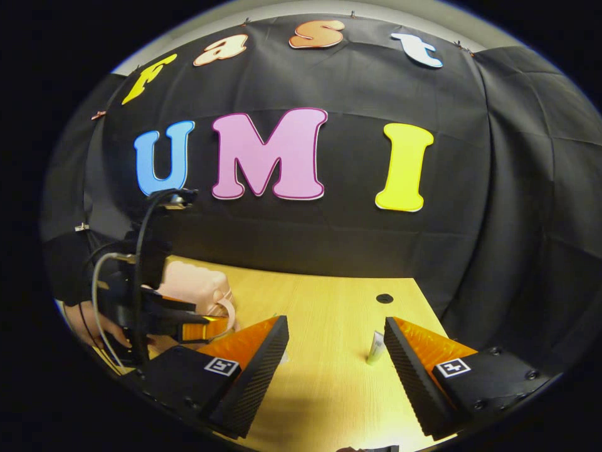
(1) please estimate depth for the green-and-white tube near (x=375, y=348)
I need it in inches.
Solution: 11.0 inches
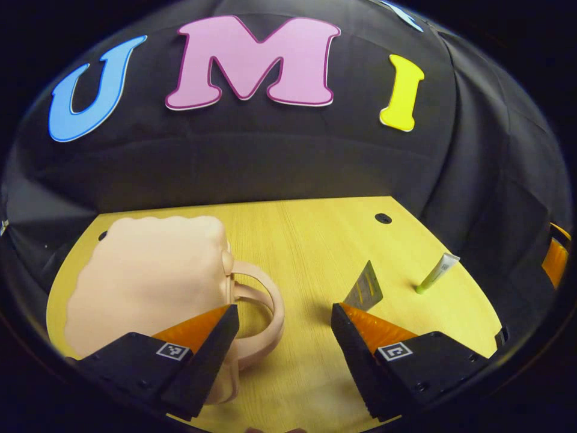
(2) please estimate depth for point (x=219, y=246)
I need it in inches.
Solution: 9.2 inches
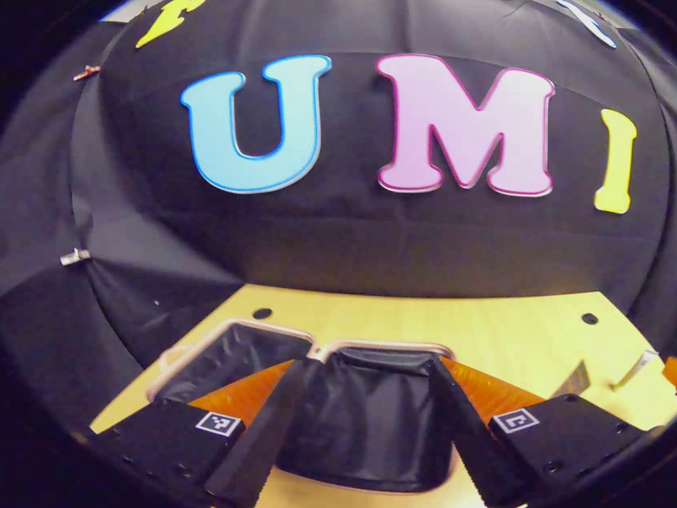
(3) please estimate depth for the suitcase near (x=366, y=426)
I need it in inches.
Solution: 11.4 inches
